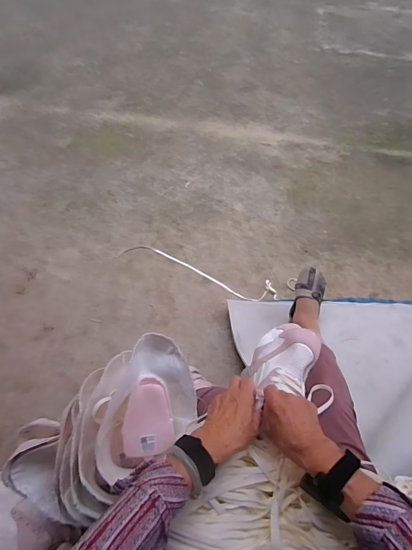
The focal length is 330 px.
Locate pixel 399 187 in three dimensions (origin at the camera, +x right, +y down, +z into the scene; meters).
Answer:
(0.871, -0.391, 1.462)

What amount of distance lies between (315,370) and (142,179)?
114.0 cm

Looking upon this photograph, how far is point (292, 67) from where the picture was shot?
225.1 centimetres

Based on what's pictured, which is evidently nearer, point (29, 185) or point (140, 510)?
point (140, 510)

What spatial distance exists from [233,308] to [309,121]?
4.442 feet

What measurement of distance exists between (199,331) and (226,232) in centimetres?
44.3

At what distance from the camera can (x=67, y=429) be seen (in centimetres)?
52.9

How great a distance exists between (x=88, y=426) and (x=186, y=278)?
0.69 m

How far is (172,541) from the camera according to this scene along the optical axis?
0.42 metres

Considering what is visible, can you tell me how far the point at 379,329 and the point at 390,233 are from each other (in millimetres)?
462

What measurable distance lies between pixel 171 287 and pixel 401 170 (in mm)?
1235

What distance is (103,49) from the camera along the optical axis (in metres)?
2.33

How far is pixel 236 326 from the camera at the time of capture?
0.99 metres

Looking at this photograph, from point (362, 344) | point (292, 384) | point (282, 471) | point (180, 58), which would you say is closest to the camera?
point (282, 471)

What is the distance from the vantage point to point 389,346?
975mm

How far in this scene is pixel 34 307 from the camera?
1.09 meters

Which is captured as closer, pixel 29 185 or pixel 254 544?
pixel 254 544

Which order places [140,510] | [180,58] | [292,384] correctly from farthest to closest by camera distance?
[180,58]
[292,384]
[140,510]

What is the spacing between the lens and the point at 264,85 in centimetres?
206.4

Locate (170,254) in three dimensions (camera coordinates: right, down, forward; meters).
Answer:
(-0.133, -0.076, 1.215)

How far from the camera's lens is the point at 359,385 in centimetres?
94.7

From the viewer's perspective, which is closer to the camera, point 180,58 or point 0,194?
point 0,194

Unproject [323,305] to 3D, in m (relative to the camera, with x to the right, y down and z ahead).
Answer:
(0.388, 0.101, 1.071)
